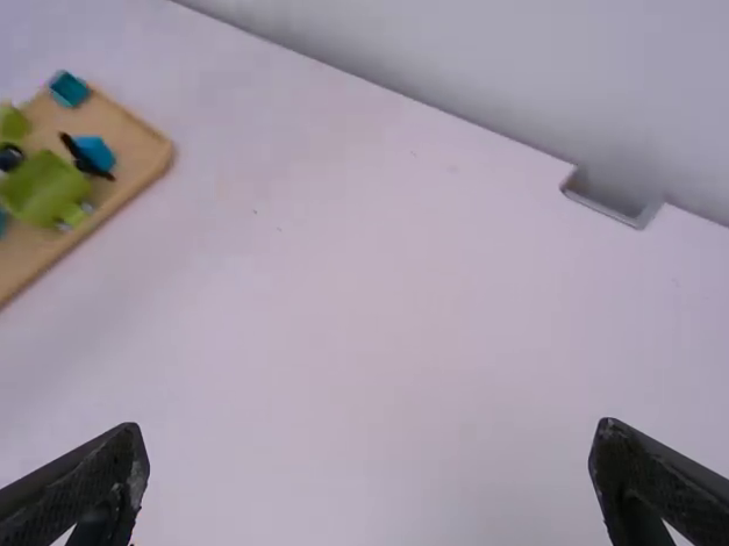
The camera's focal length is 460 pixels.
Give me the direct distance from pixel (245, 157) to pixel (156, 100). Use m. 0.18 meters.
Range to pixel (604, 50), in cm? 30 centimeters.
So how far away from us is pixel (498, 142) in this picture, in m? 0.38 meters.
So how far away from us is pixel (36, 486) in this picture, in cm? 7 centimeters.
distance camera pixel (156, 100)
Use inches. 21 inches.
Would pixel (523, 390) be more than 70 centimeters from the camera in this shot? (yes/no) No.
